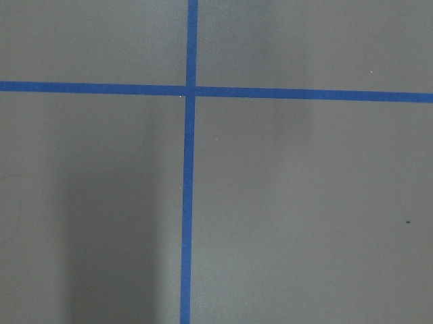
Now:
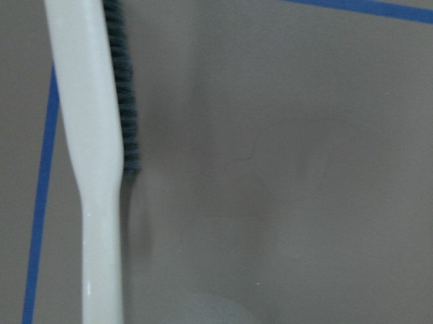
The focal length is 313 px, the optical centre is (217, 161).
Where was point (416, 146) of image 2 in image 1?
[84, 185]
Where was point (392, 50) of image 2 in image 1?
[50, 116]
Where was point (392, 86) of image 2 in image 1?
[55, 142]
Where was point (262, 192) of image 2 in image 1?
out of view
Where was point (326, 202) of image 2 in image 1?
[24, 241]
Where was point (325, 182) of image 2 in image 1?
[20, 225]
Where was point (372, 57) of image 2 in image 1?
[36, 123]
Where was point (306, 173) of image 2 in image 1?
[4, 220]
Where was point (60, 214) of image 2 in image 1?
out of view
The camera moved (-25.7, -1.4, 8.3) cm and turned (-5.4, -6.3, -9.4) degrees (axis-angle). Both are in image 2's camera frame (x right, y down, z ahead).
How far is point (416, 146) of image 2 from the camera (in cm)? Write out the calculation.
Match in image 1: (84, 185)
Lens distortion: small
Without the rotation = (84, 185) rotated by (5.4, 6.3, 9.4) degrees = (123, 137)
Shift in x = 123 - 416 = -293 px
Pixels from centre = 123 - 217 = -94 px
Depth = (focal length * move right - pixels from centre * move ahead) / shift = (313 * (-25.7) - (-94) * 8.3) / (-293) = (-8044.1 - (-780.2)) / (-293) = -7263.9 / (-293) = 24.8 cm
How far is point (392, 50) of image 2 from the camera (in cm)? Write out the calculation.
Match in image 1: (50, 116)
Lens distortion: small
Without the rotation = (50, 116) rotated by (5.4, 6.3, 9.4) degrees = (100, 65)
Shift in x = 100 - 392 = -292 px
Pixels from centre = 100 - 217 = -117 px
Depth = (focal length * move right - pixels from centre * move ahead) / shift = (313 * (-25.7) - (-117) * 8.3) / (-292) = (-8044.1 - (-971.1)) / (-292) = -7073 / (-292) = 24.2 cm
